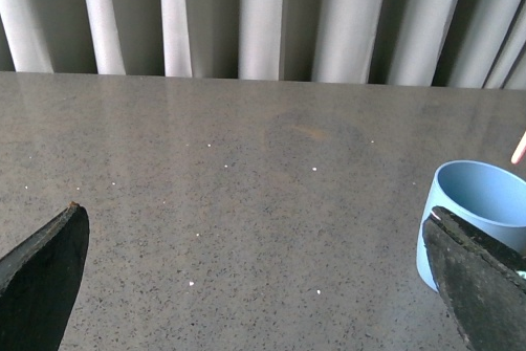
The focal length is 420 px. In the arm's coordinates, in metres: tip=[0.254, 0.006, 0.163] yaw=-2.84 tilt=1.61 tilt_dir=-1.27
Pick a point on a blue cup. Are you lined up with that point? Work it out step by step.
Blue cup: pixel (483, 193)
Going straight down, the gripper lands: below the picture
Gap right in the picture ≈ 0.233 m
Gap up in the picture ≈ 0.213 m
Picture right, in the arm's axes = (cos(yaw), sin(yaw)) = (cos(-2.84), sin(-2.84)) = (-0.955, -0.297)
Picture up, in the arm's axes = (-sin(yaw), cos(yaw)) = (0.297, -0.955)
Move = gap right · picture right + gap up · picture up = 0.233 · (-0.955, -0.297) + 0.213 · (0.297, -0.955) = (-0.159, -0.273) m
Goal = tip + move = (0.254, 0.006) + (-0.159, -0.273) = (0.095, -0.267) m
Distance to move = √((-0.159)² + (-0.273)²) = 0.316 m
Lined up (within 0.02 m)? 0.316 ≥ 0.02, so no
